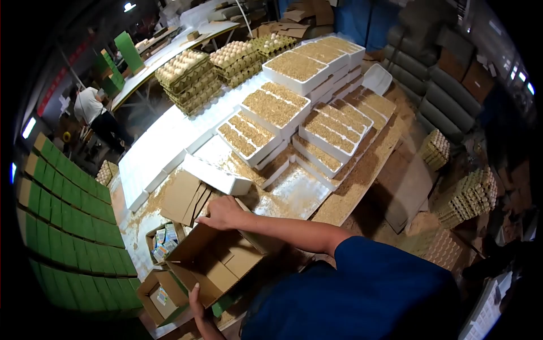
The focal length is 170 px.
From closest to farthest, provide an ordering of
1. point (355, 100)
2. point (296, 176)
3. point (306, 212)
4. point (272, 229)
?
1. point (272, 229)
2. point (306, 212)
3. point (296, 176)
4. point (355, 100)

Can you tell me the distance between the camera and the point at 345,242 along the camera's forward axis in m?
0.30

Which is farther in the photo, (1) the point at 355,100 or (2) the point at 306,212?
(1) the point at 355,100

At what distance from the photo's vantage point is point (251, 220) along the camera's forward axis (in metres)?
0.40

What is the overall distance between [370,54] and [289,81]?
2216 millimetres

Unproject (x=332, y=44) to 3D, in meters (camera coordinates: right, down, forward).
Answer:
(0.280, -0.645, 0.707)

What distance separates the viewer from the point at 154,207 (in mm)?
778

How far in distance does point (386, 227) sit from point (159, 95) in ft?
11.54

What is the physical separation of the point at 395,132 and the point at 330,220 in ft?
2.21

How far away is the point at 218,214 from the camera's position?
0.41 meters

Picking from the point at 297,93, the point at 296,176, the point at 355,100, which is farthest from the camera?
the point at 355,100

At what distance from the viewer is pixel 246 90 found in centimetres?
103.0

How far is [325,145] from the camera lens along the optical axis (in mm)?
672

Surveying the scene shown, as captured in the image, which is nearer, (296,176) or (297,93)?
(297,93)

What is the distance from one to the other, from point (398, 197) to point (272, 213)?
1152 millimetres

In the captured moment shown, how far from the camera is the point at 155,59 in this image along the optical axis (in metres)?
1.73

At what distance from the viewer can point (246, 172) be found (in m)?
0.78

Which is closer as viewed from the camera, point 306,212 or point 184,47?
point 306,212

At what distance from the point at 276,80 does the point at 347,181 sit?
22.24 inches

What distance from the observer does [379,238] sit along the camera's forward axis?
1224mm

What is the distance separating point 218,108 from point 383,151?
3.327ft

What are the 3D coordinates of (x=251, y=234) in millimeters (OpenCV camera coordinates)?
(-90, 220, 538)

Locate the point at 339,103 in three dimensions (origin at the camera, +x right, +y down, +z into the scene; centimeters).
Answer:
(30.6, -32.6, 79.8)
